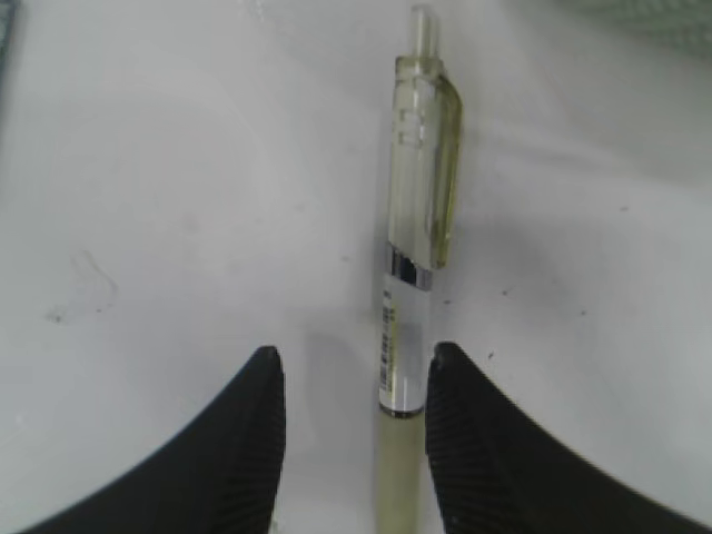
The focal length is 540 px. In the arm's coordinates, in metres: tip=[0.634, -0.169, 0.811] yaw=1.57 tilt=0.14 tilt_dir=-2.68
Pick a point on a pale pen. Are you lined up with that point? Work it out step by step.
Pale pen: pixel (413, 257)
Going straight down, the gripper lands at: (356, 319)
Gap right in the image ≈ 0.013 m
Gap up in the image ≈ 0.019 m
Image right, in the arm's axes = (cos(yaw), sin(yaw)) = (cos(1.57), sin(1.57)) = (0.001, 1.000)
Image up, in the arm's axes = (-sin(yaw), cos(yaw)) = (-1.000, 0.001)
Move = gap right · image right + gap up · image up = 0.013 · (0.001, 1.000) + 0.019 · (-1.000, 0.001) = (-0.019, 0.013) m
Target = tip + move = (0.634, -0.169) + (-0.019, 0.013) = (0.615, -0.156) m
Distance to move = √((-0.019)² + 0.013²) = 0.023 m
Lined up (within 0.02 m)? 0.023 ≥ 0.02, so no
